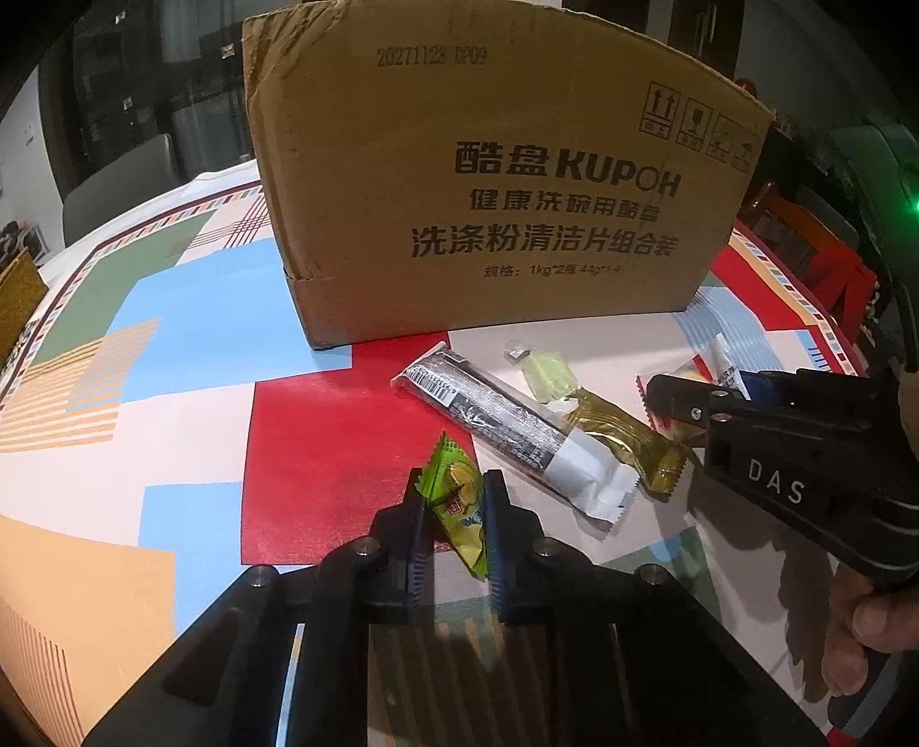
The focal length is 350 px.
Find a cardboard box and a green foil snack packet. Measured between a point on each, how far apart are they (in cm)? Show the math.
Cardboard box: pixel (460, 162), depth ≈ 10.1 cm
Green foil snack packet: pixel (451, 478), depth ≈ 10.4 cm
Gap across the image ≈ 10.3 cm
Depth gap = 10.4 - 10.1 = 0.3 cm
Straight-line distance = sqrt(gap across the image^2 + depth gap^2) = sqrt(10.3^2 + 0.3^2) = 10.3 cm
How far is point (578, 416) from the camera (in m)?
0.142
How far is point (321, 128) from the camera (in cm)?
8.0
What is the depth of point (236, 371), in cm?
15.4
